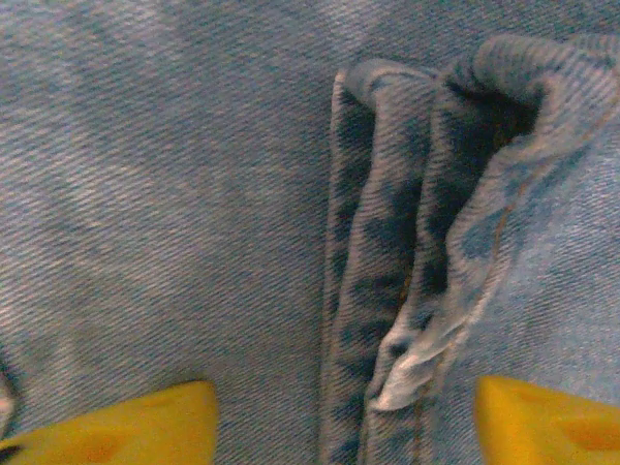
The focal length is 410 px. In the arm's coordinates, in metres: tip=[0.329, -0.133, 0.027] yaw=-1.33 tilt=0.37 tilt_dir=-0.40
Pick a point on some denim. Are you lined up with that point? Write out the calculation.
Denim: at (166, 159)
Spot straight below the gripper: (337, 392)
Error right in the image ~ -0.035 m
Error up in the image ~ 0.054 m
Image right, in the arm's axes = (cos(yaw), sin(yaw)) = (cos(-1.33), sin(-1.33)) = (0.238, -0.971)
Image up, in the arm's axes = (-sin(yaw), cos(yaw)) = (0.971, 0.238)
Move = error right * image right + error up * image up = -0.035 * (0.238, -0.971) + 0.054 * (0.971, 0.238) = (0.044, 0.047) m
New position = tip + move = (0.329, -0.133) + (0.044, 0.047) = (0.373, -0.086) m
Length of the move = sqrt(0.044**2 + 0.047**2) = 0.064 m
Lined up (within 0.02 m)? 0.064 >= 0.02, so no
